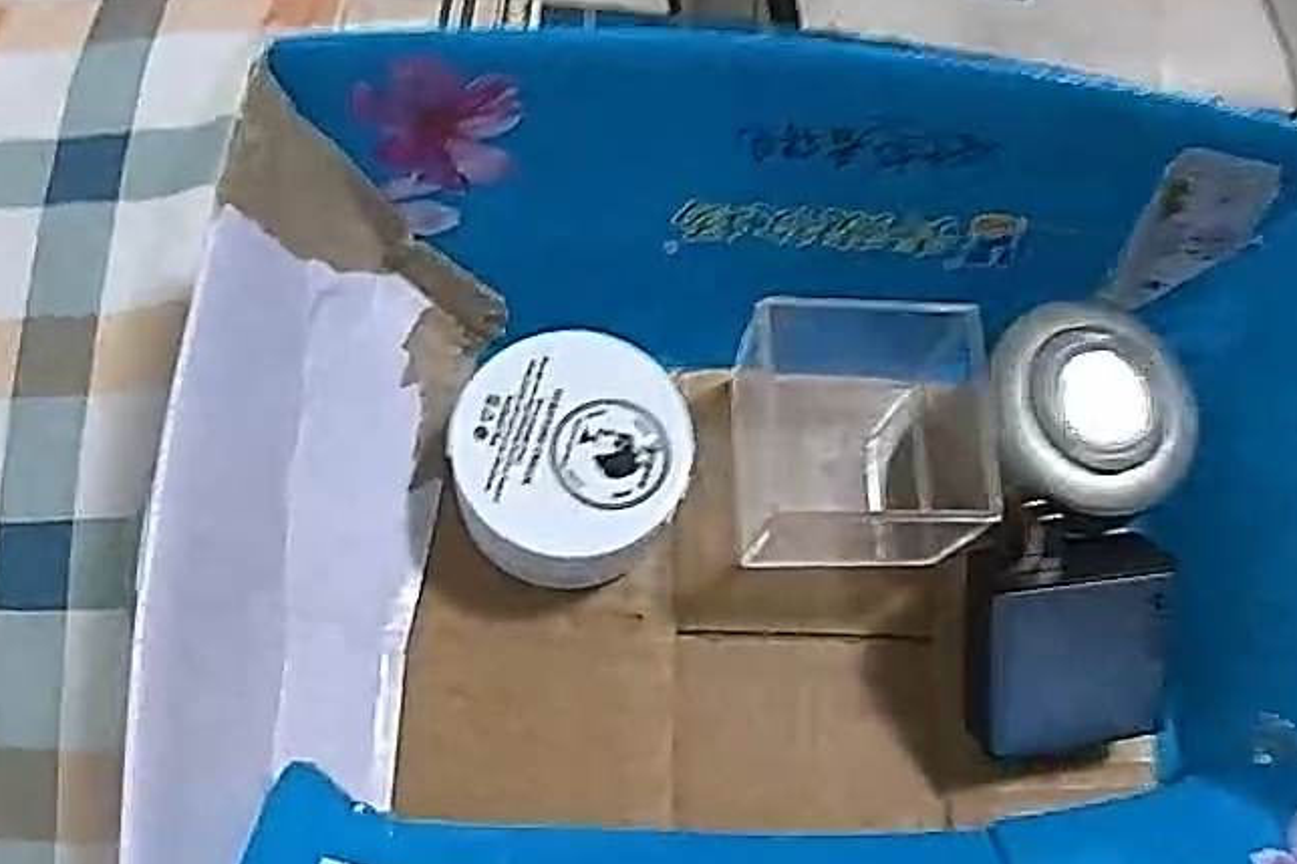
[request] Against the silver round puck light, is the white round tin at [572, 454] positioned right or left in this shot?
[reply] Left
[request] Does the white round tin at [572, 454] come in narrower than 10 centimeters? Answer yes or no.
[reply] Yes
